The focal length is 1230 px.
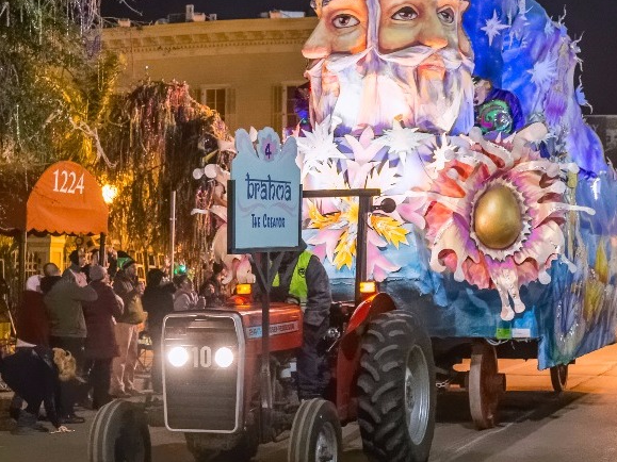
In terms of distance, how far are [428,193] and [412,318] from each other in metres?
2.87

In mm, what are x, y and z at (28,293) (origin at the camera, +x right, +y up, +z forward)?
(-3066, -682, 13451)

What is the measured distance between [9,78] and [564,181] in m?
6.03

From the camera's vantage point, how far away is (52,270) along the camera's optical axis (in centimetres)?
1484

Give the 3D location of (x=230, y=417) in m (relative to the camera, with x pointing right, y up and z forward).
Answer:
(-0.54, -1.30, 8.61)

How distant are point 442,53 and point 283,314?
17.1 ft

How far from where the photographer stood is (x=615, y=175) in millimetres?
18018

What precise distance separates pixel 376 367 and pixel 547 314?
3.87 metres

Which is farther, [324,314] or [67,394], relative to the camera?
[67,394]

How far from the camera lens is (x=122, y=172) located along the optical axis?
26.7m

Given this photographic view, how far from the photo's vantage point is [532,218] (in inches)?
511

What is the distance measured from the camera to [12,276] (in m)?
24.9

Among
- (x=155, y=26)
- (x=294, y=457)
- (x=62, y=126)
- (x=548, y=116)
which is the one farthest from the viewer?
(x=155, y=26)

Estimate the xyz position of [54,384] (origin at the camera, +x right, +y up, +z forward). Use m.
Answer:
(-2.76, -1.68, 13.43)

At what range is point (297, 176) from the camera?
9111 millimetres

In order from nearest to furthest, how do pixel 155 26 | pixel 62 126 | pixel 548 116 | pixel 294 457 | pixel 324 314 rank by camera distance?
1. pixel 294 457
2. pixel 324 314
3. pixel 62 126
4. pixel 548 116
5. pixel 155 26

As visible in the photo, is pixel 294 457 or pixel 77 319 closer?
pixel 294 457

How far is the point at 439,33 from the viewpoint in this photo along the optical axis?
44.0ft

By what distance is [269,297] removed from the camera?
9.08 meters

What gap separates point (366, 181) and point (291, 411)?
15.6 feet

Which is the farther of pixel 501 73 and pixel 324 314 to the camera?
pixel 501 73

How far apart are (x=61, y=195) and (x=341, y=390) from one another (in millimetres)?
8139

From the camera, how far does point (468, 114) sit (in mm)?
13709
